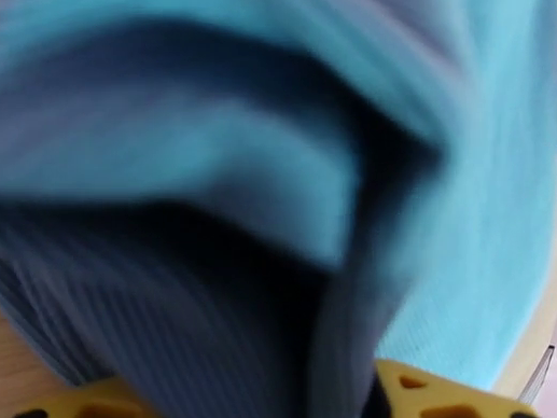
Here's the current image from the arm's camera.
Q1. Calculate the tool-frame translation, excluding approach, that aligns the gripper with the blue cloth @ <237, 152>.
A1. It's 0.008 m left and 0.051 m up.

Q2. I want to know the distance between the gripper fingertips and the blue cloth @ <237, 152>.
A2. 0.052 m from the fingertips.

